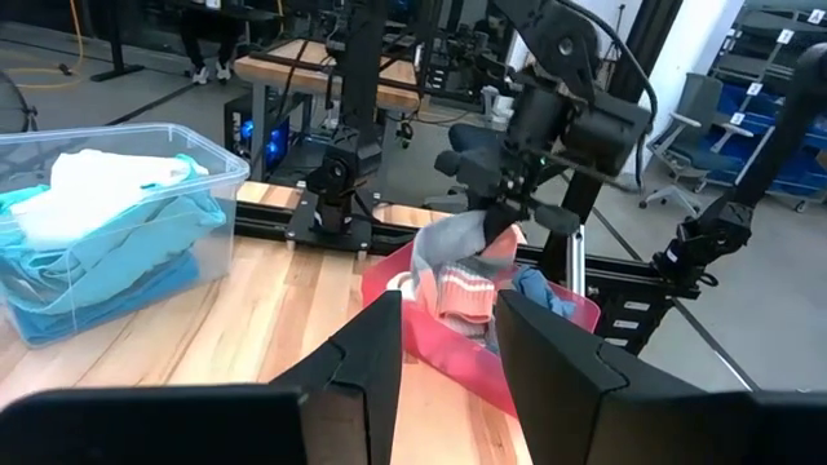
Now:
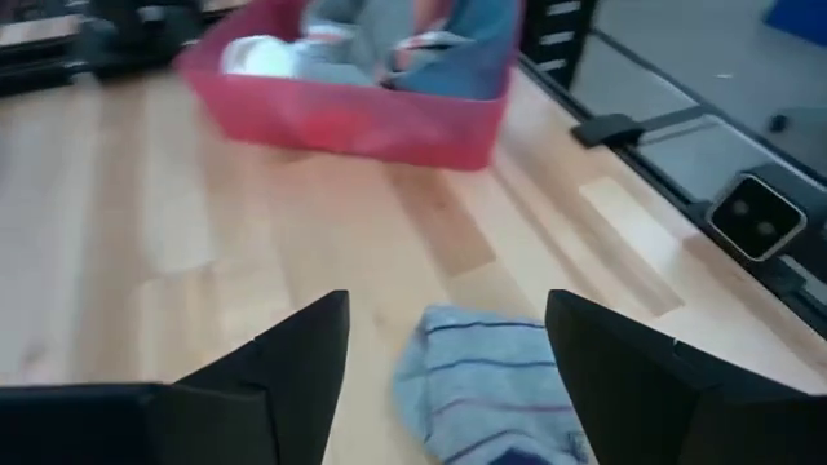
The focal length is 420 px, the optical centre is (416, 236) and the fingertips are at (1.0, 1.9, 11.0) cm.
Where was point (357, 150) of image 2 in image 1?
[448, 372]
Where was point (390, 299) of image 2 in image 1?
out of view
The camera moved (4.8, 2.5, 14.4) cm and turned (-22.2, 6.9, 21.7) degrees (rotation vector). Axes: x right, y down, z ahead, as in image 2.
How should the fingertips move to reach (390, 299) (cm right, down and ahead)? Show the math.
Match in image 1: out of view, so can't triangulate
Estimated depth ≈ 25.7 cm
Right of the camera = (x - centre x) × depth / focal length = (390 - 416) × 25.7 / 420 = -1.6 cm
Down from the camera = (y - centre y) × depth / focal length = (299 - 236) × 25.7 / 420 = 3.9 cm
Offset = (right, down, depth) - fingertips = (-1.6, 3.9, 25.7) - (1.0, 1.9, 11.0) = (-2.6, 2.0, 14.7) cm
Between the fingers? no
